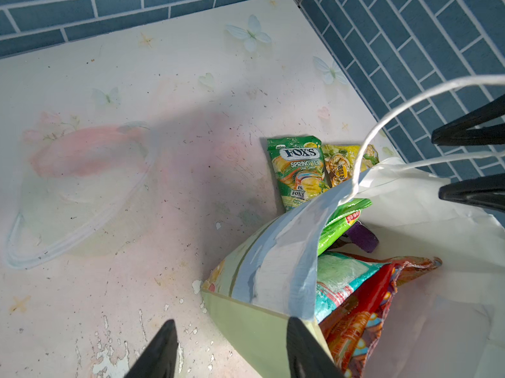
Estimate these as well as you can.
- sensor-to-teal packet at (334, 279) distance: 21 cm
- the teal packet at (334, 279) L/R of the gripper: Right
